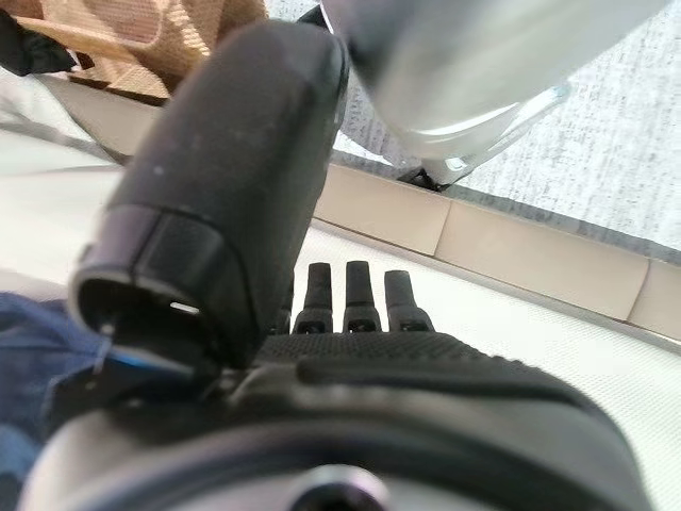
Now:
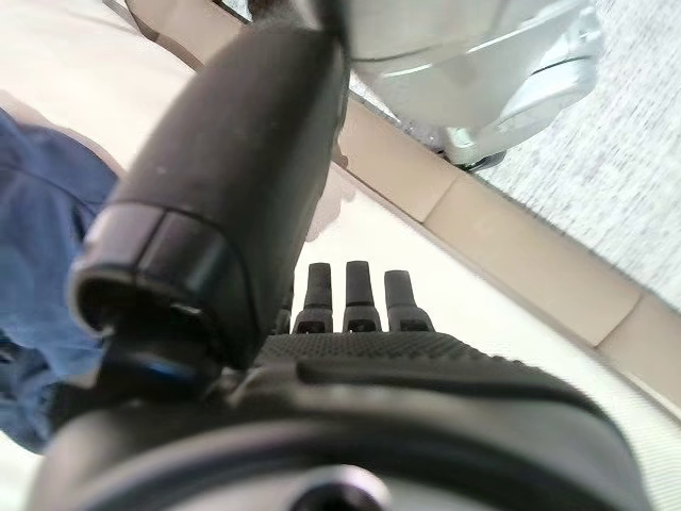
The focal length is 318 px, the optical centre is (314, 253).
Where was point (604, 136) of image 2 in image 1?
[558, 118]
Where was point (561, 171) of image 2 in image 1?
[530, 160]
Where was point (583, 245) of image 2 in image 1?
[573, 218]
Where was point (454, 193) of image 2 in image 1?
[450, 221]
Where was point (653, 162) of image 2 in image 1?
[609, 127]
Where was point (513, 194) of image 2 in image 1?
[494, 192]
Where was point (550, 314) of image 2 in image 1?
[573, 304]
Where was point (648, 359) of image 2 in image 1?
[672, 316]
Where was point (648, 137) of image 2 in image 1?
[596, 106]
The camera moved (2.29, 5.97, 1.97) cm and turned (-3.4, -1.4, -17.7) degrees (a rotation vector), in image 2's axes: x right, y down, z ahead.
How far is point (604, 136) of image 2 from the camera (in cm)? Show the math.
Same point in image 1: (558, 118)
Lens distortion: small
Corrected for the turn = (558, 118) rotated by (3.4, 1.4, 17.7) degrees = (610, 179)
Shift in y = 179 - 136 = 43 px
Pixels from centre = 179 - 253 = -74 px
Depth = (focal length × move down - pixels from centre × move ahead) / shift = (318 × 5.97 - (-74) × 1.97) / 43 = (1898.46 - (-145.78)) / 43 = 2044.24 / 43 = 47.5 cm
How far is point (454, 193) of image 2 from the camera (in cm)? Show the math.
Same point in image 1: (450, 221)
Lens distortion: small
Corrected for the turn = (450, 221) rotated by (3.4, 1.4, 17.7) degrees = (466, 247)
Shift in y = 247 - 193 = 54 px
Pixels from centre = 247 - 253 = -6 px
Depth = (focal length × move down - pixels from centre × move ahead) / shift = (318 × 5.97 - (-6) × 1.97) / 54 = (1898.46 - (-11.82)) / 54 = 1910.28 / 54 = 35.4 cm
